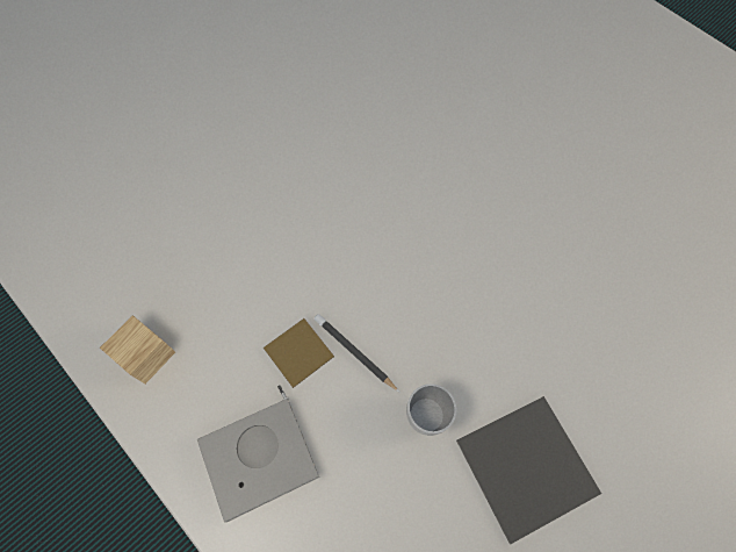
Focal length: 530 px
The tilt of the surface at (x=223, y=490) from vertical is 90°.
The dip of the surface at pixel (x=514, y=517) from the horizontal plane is 0°.
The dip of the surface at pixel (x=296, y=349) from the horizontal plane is 0°.
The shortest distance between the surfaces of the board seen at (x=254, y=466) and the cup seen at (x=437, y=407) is 4 inches.
